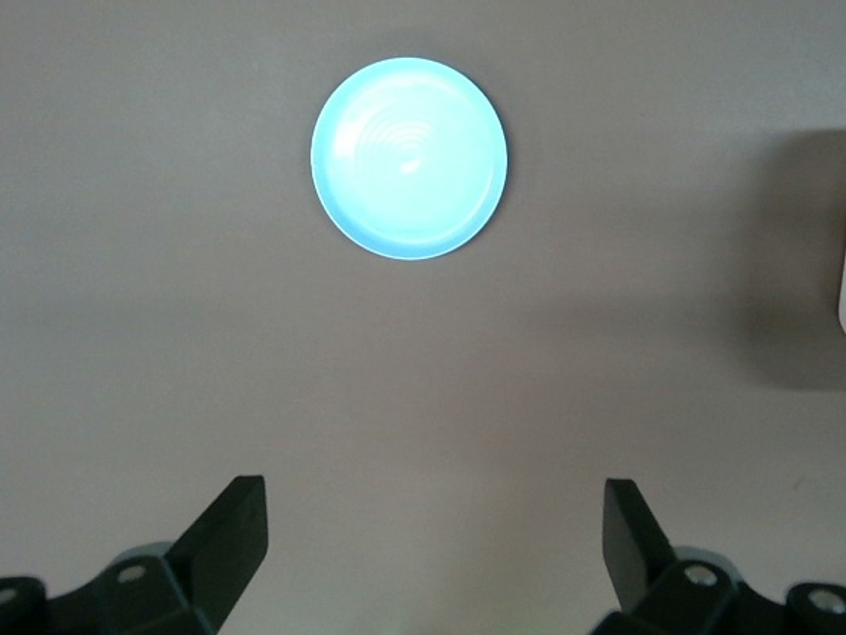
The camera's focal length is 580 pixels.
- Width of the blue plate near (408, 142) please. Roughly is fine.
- 185mm
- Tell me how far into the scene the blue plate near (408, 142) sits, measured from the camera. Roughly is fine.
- 544mm
